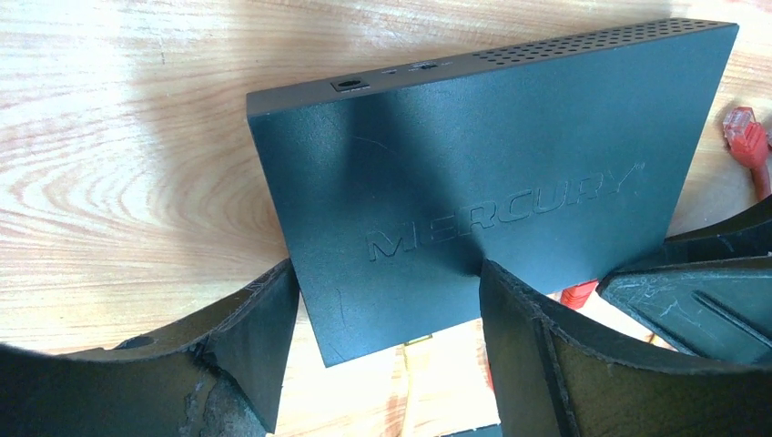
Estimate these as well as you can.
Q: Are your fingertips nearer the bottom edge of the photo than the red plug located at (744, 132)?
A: Yes
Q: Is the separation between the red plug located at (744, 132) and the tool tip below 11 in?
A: Yes
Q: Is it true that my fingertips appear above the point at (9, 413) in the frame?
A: Yes
